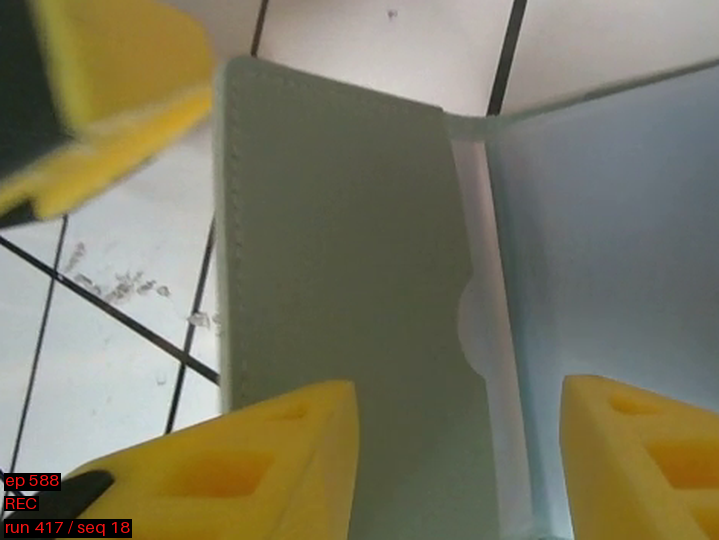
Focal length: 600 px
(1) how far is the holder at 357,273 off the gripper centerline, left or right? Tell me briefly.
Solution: It comes to 18 millimeters left.
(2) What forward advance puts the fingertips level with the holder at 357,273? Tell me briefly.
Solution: 24 millimeters or so.
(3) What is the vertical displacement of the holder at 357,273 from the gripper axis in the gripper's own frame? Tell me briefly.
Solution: Nudge it 9 millimeters up.
